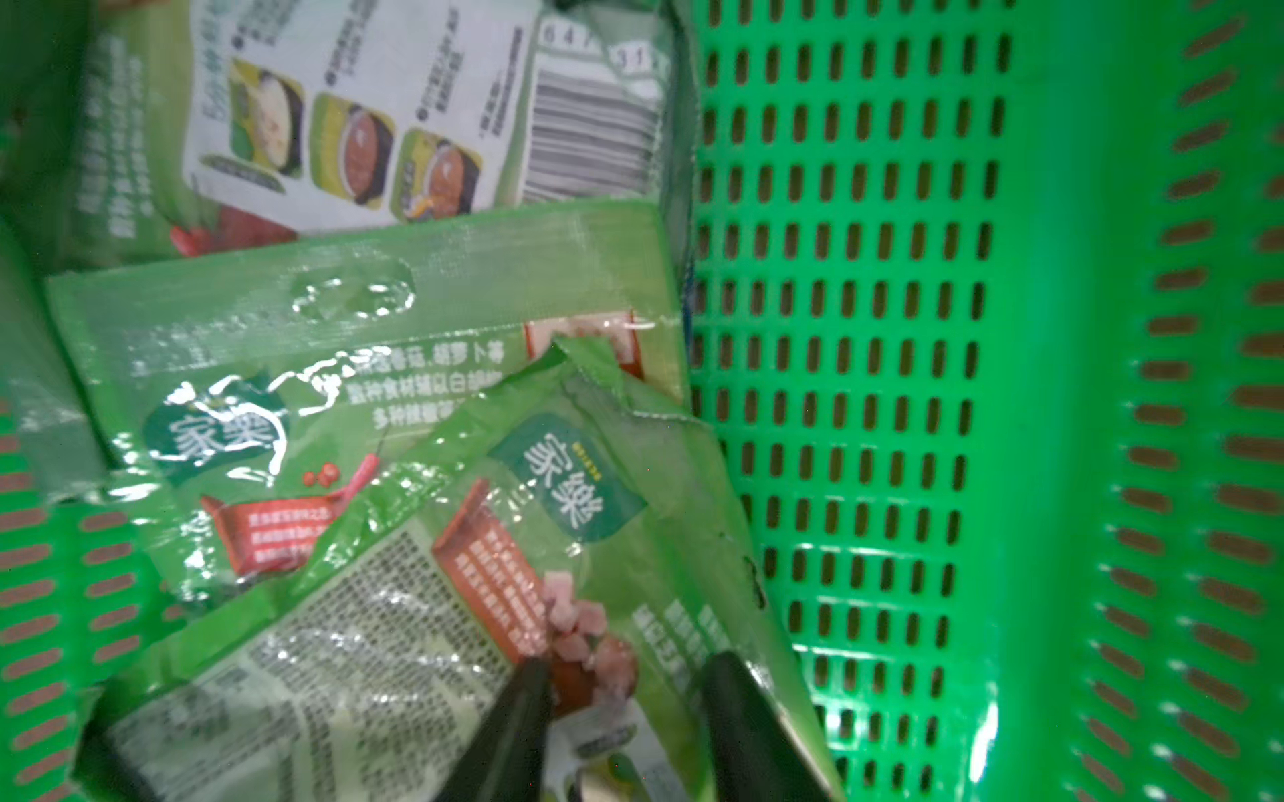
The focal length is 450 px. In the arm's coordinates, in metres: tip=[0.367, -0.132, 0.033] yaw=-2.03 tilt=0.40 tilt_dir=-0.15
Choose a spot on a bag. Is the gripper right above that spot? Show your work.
Bag: at (550, 530)
Spot straight below the gripper: (633, 665)
Offset right in the image ≈ -0.016 m
Offset up in the image ≈ 0.029 m
Image right, in the arm's axes = (cos(yaw), sin(yaw)) = (cos(-2.03), sin(-2.03)) = (-0.443, -0.896)
Image up, in the arm's axes = (-sin(yaw), cos(yaw)) = (0.896, -0.443)
Move = offset right * image right + offset up * image up = -0.016 * (-0.443, -0.896) + 0.029 * (0.896, -0.443) = (0.033, 0.001) m
Goal = tip + move = (0.367, -0.132) + (0.033, 0.001) = (0.400, -0.131) m
Distance to move = sqrt(0.033^2 + 0.001^2) = 0.033 m
Lined up (within 0.02 m)? 0.033 >= 0.02, so no
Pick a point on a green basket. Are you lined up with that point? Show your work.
Green basket: at (987, 365)
Spot straight below the gripper: (633, 665)
Offset right in the image ≈ 0.076 m
Offset up in the image ≈ 0.059 m
Image right, in the arm's axes = (cos(yaw), sin(yaw)) = (cos(-2.03), sin(-2.03)) = (-0.443, -0.896)
Image up, in the arm's axes = (-sin(yaw), cos(yaw)) = (0.896, -0.443)
Move = offset right * image right + offset up * image up = 0.076 * (-0.443, -0.896) + 0.059 * (0.896, -0.443) = (0.019, -0.094) m
Goal = tip + move = (0.367, -0.132) + (0.019, -0.094) = (0.386, -0.226) m
Distance to move = sqrt(0.019^2 + (-0.094)^2) = 0.096 m
Lined up (within 0.02 m)? 0.096 >= 0.02, so no
